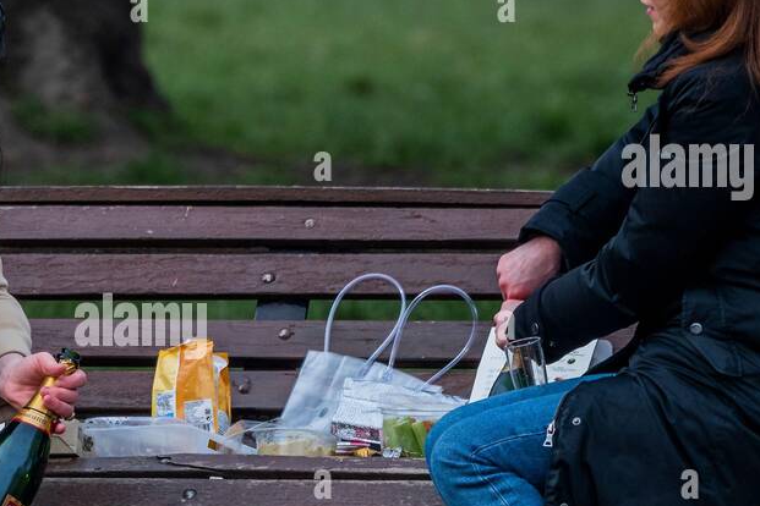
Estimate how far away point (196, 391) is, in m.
9.484
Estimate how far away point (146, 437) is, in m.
9.172
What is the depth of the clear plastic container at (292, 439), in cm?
929.7
